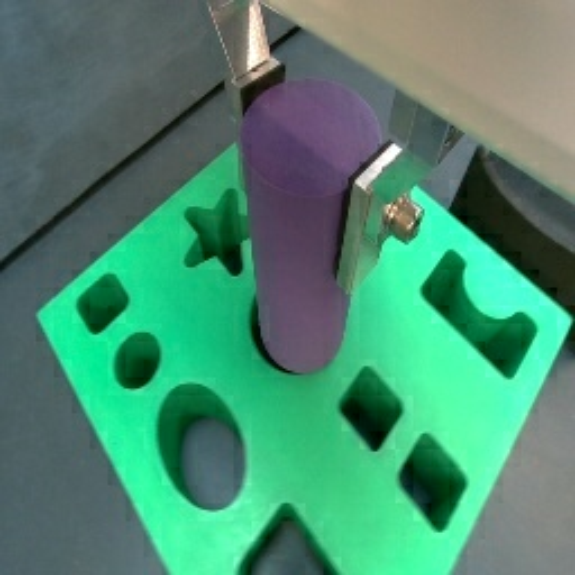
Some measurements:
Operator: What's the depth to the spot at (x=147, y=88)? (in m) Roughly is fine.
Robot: 0.33 metres.
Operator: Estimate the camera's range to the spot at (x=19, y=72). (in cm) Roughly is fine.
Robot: 27 centimetres.
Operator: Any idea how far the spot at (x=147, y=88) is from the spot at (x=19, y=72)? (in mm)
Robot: 98 millimetres.
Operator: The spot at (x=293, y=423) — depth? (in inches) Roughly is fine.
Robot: 7 inches.
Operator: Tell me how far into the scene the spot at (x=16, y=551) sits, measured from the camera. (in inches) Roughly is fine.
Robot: 8 inches.
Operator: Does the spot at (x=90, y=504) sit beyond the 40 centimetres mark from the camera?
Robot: No.
